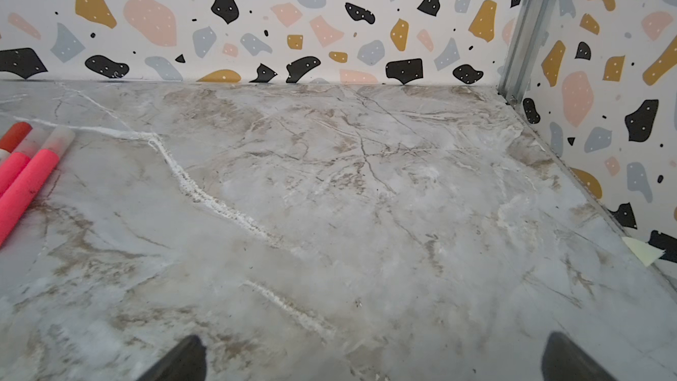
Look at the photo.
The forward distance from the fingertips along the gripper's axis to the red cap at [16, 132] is 221 mm.
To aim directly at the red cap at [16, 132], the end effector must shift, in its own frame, down.
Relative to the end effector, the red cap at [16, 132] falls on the left.
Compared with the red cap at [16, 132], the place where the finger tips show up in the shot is lower.
